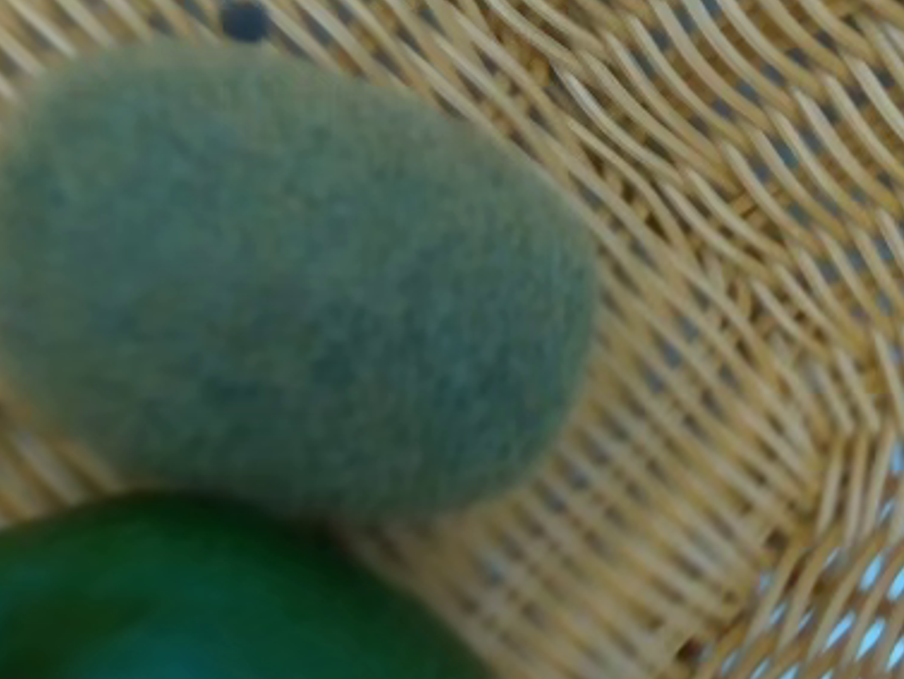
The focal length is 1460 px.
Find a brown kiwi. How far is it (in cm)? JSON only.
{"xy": [293, 277], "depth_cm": 15.6}
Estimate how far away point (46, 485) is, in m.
0.190
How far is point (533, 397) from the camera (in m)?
0.167
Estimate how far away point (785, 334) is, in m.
0.230
